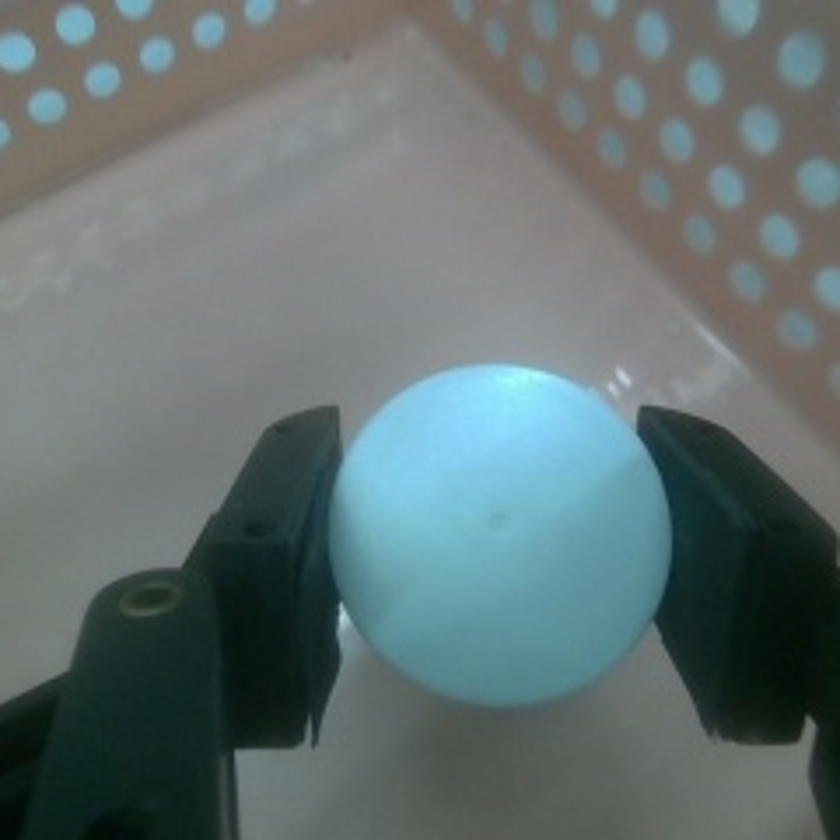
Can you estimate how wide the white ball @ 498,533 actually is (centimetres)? It measures about 3.4 centimetres.
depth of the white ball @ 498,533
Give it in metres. 0.075 metres from the camera.
